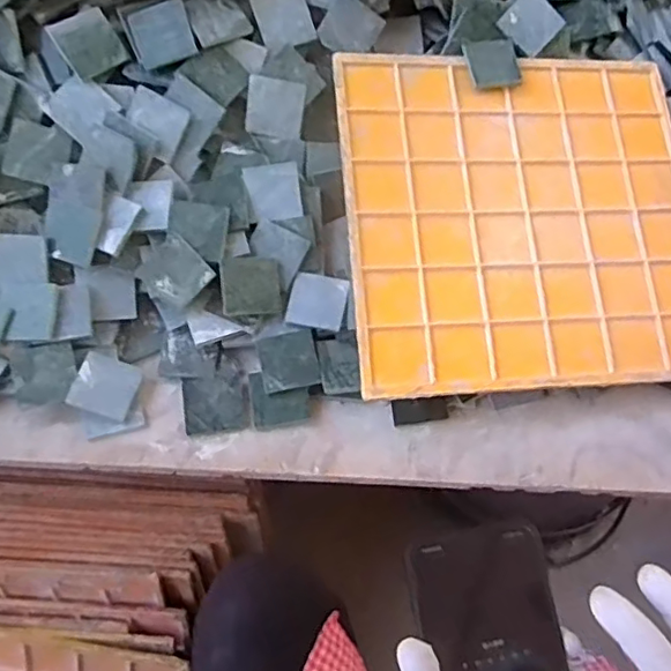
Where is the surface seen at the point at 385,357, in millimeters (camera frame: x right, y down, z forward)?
(41, 19, 533)

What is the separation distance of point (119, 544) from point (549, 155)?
0.560 metres

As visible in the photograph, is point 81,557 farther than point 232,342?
Yes

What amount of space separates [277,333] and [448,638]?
0.306 meters

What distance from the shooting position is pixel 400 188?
582 mm

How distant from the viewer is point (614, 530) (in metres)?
0.927

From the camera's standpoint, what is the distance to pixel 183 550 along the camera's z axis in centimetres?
66.4

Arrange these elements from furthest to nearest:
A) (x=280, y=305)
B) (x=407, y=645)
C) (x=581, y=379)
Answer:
(x=280, y=305)
(x=581, y=379)
(x=407, y=645)

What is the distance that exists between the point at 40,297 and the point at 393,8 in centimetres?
42.6

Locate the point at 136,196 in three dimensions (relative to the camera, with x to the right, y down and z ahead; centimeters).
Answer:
(-16.9, -11.8, 59.2)

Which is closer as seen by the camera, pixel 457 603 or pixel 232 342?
pixel 457 603

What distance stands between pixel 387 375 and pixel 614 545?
61.0 cm

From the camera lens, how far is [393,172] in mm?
587

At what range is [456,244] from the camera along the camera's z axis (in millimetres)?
571

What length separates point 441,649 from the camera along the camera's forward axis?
0.345 metres

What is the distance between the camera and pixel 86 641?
65.1cm

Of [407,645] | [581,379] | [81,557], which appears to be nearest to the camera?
[407,645]

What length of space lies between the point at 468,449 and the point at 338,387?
12.1cm

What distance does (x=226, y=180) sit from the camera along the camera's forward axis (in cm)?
59.9

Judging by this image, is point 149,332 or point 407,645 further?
point 149,332

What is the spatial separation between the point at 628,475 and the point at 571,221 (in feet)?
0.746

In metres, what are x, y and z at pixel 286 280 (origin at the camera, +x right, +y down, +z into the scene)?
(-0.041, -0.048, 0.592)

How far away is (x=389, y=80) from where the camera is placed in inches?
24.35
